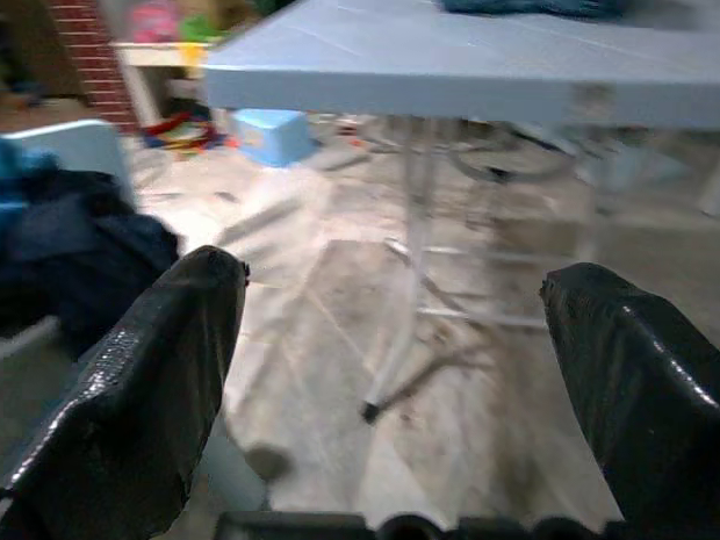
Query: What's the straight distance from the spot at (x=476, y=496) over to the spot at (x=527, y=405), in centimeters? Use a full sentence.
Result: Going straight from the spot at (x=476, y=496) to the spot at (x=527, y=405) covers 23.3 centimeters.
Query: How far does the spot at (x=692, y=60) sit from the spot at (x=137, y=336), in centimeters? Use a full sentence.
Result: Measured in 3D, the distance from the spot at (x=137, y=336) to the spot at (x=692, y=60) is 53.0 centimeters.
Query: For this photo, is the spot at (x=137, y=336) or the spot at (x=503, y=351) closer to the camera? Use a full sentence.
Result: Of the spot at (x=503, y=351) and the spot at (x=137, y=336), the one nearer the lens is the spot at (x=137, y=336).
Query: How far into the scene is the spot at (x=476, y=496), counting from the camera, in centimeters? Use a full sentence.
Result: Measured from the camera, the spot at (x=476, y=496) is 87.9 centimeters away.
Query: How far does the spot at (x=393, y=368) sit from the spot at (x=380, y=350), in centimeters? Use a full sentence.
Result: The spot at (x=380, y=350) and the spot at (x=393, y=368) sit about 13.7 centimeters from each other.
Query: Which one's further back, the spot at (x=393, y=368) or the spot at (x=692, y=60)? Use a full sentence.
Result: Comparing how far the spot at (x=393, y=368) and the spot at (x=692, y=60) are from the camera, the farther is the spot at (x=393, y=368).
